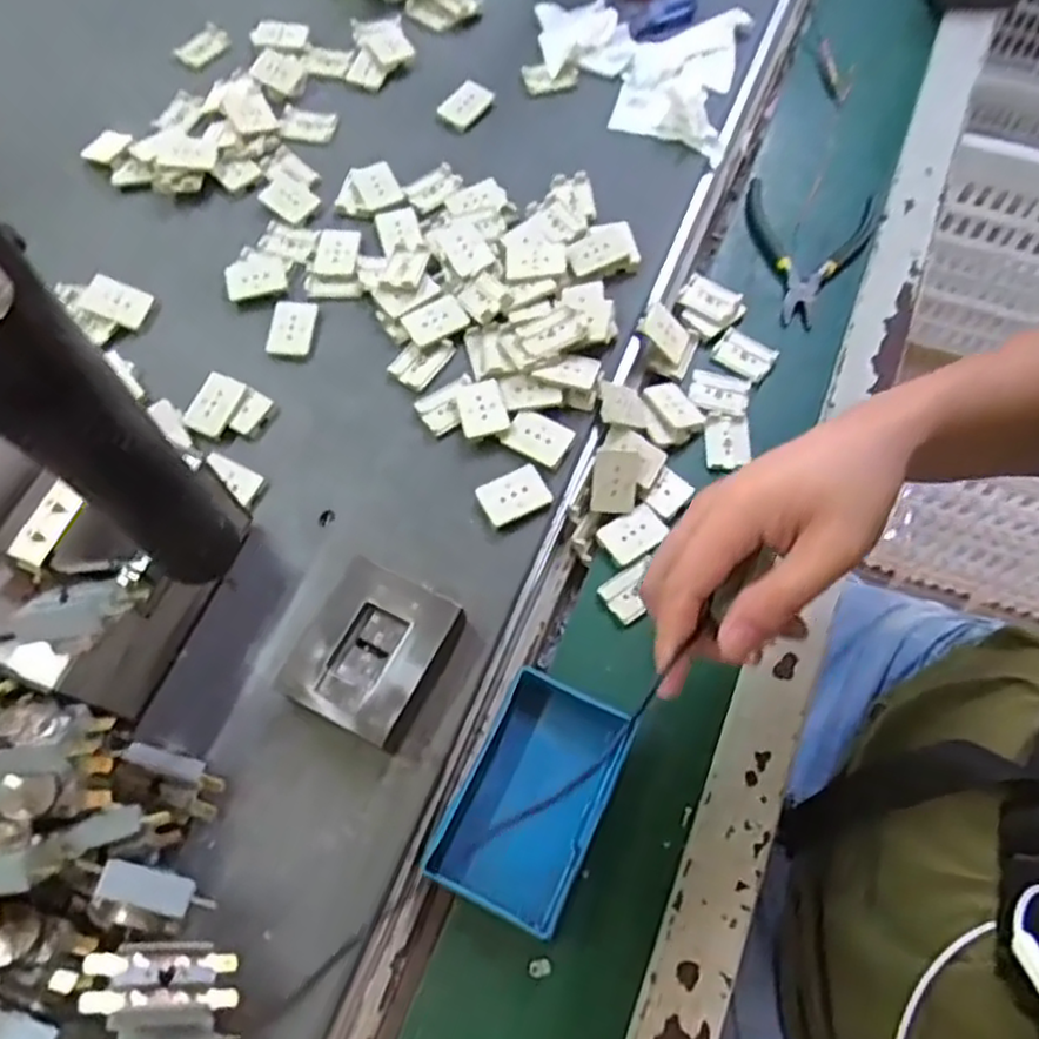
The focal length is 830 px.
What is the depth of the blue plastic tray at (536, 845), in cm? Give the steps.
Edge pixels: (585, 695), (482, 908)
True size across the view: about 12.3 cm
Size in pixels = sqrt((585 - 482)^2 + (908 - 695)^2) = 237 px
Depth = focal length * true size / size in pixels = 830 * 12.3 / 237 = 43.1 cm
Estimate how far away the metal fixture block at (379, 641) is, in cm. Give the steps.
Edge pixels: (408, 580), (326, 719)
True size across the view: about 8.4 cm
Size in pixels = sqrt((408 - 326)^2 + (719 - 580)^2) = 161 px
Depth = focal length * true size / size in pixels = 830 * 8.4 / 161 = 43.3 cm
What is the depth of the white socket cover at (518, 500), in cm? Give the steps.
Edge pixels: (482, 510), (543, 481)
True size across the view: about 3.9 cm
Size in pixels = sqrt((543 - 482)^2 + (510 - 481)^2) = 68 px
Depth = focal length * true size / size in pixels = 830 * 3.9 / 68 = 47.6 cm
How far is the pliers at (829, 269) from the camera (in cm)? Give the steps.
Edge pixels: (753, 177), (809, 328)
True size across the view: about 11.4 cm
Size in pixels = sqrt((809 - 753)^2 + (328 - 177)^2) = 161 px
Depth = focal length * true size / size in pixels = 830 * 11.4 / 161 = 58.8 cm
